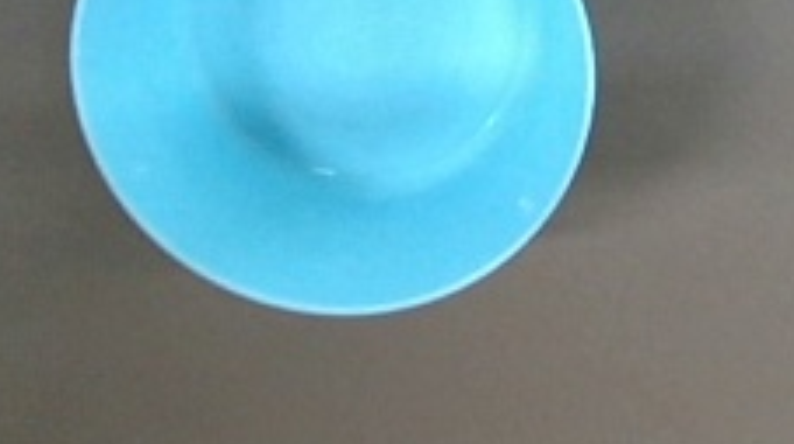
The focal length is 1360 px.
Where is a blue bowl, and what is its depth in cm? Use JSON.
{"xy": [330, 40], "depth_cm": 35.1}
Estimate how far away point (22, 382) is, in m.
0.382
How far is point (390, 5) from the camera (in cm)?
34.7
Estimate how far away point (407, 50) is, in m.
0.351
